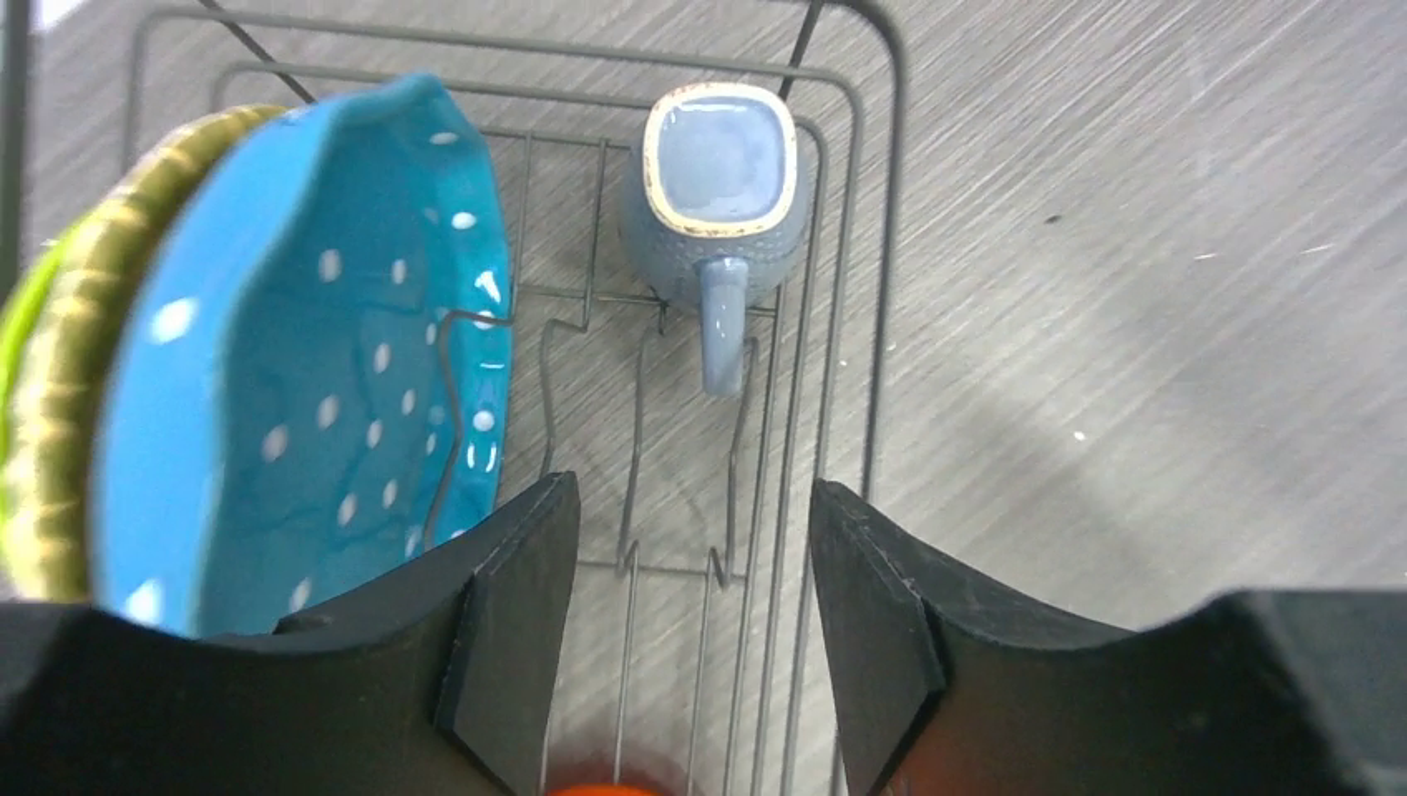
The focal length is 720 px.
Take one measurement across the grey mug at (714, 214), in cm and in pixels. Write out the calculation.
Actual size: about 9.3 cm
Edge pixels: (706, 392), (721, 83)
Size in pixels = sqrt((721 - 706)^2 + (392 - 83)^2) = 309 px
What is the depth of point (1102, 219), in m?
0.309
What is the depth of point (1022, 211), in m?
0.309
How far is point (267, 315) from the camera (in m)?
0.141
